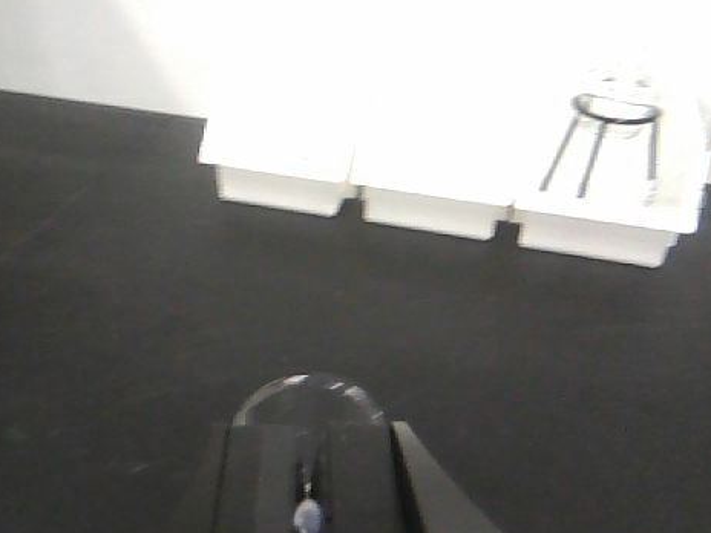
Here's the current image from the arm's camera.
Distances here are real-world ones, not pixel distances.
Q1. Distance of the spot at <164, 345> relative to the spot at <135, 291>?
A1. 3.3 inches

Q2. From the camera's point of view, how much farther is the spot at <2, 170> than the spot at <164, 345>?
A2. 9.7 inches

Q3. Nearer to camera: the spot at <190, 35>, or the spot at <570, 297>?
A3. The spot at <570, 297>

Q4. Depth to the spot at <22, 325>, please.
A4. 24.0 inches

